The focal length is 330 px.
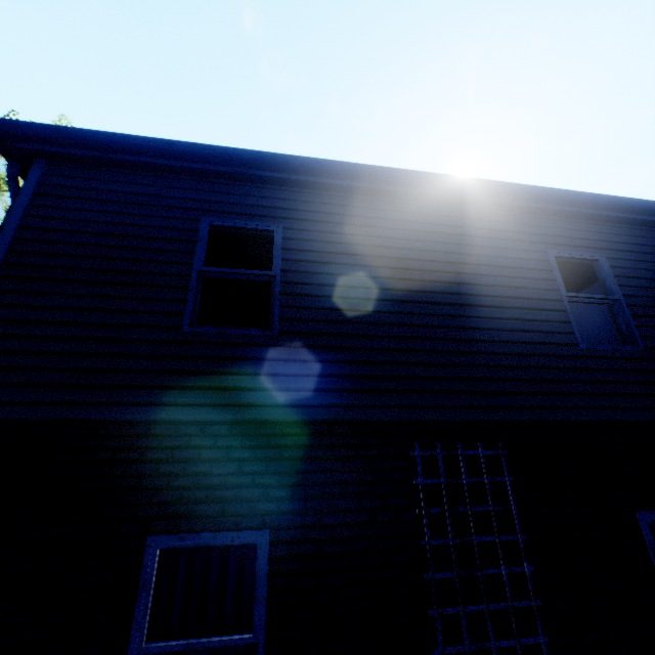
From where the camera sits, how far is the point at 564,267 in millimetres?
6648

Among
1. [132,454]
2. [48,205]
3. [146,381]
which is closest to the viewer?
[132,454]

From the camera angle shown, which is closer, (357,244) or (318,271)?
(318,271)

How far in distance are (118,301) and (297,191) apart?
8.88ft

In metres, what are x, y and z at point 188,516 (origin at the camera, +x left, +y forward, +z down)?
(1.24, 2.94, 1.69)

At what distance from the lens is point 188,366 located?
11.3 ft

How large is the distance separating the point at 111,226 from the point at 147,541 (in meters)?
3.44

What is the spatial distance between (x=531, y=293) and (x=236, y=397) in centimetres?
418

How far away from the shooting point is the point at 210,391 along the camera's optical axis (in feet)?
11.1

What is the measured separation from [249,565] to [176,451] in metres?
1.31

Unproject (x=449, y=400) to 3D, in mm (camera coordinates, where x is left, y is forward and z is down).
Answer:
(-1411, 3777, 844)

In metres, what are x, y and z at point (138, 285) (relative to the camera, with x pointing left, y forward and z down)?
(2.15, 3.73, -0.48)

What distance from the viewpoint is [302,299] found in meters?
3.99

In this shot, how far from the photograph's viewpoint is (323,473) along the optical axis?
3258mm

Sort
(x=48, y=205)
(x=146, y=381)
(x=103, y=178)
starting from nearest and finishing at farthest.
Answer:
(x=146, y=381), (x=48, y=205), (x=103, y=178)

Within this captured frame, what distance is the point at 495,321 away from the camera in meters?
4.32

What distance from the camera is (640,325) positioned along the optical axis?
4699mm

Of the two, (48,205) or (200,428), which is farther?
(48,205)

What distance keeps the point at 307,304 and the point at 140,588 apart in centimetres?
303

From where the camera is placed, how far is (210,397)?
3369 mm

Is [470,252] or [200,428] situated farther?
[470,252]

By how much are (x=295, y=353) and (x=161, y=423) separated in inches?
59.1

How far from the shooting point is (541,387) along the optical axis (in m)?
4.04
